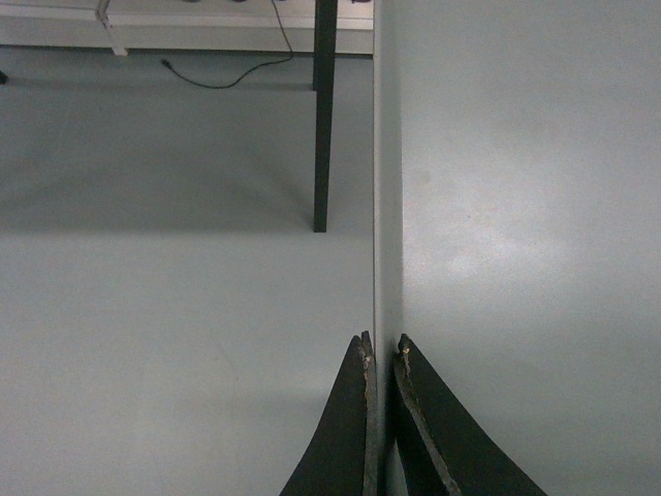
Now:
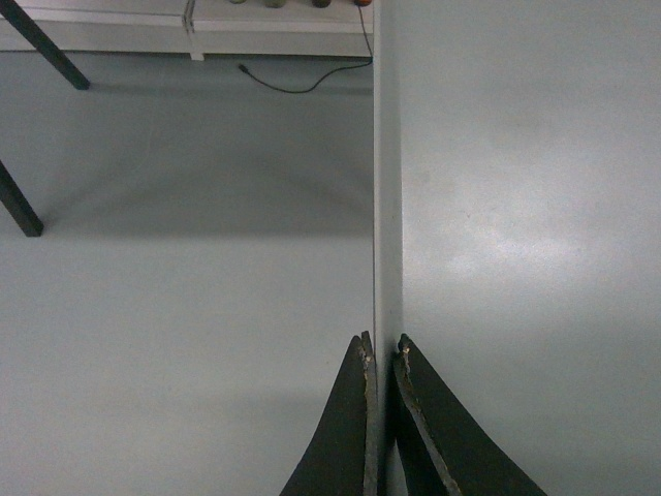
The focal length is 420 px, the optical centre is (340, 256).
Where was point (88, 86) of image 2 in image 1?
[5, 80]
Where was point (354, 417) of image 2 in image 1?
on the gripper
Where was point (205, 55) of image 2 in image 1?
[127, 50]
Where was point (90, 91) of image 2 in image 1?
[7, 85]
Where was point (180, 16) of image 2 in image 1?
[93, 9]
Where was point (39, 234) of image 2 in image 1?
out of view
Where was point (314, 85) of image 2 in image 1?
[237, 80]
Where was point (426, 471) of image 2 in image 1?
on the gripper
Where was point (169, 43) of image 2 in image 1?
[88, 38]
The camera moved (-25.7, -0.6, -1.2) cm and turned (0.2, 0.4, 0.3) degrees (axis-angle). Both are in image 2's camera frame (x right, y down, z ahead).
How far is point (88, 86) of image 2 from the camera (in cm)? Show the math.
Same point in image 1: (5, 80)
Lens distortion: small
Corrected for the turn = (5, 80) rotated by (-0.2, -0.4, -0.3) degrees = (0, 83)
Disparity in x = 0 − 88 = -88 px
Pixels from centre = 0 − 340 = -340 px
Depth = (focal length × move right − pixels from centre × move ahead) / disparity = (420 × (-25.7) − (-340) × (-1.2)) / (-88) = (-10794 − 408) / (-88) = -11202 / (-88) = 127.3 cm
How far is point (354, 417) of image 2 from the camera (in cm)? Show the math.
Same point in image 1: it moves with the camera, so can't triangulate
Estimated depth ≈ 7.2 cm
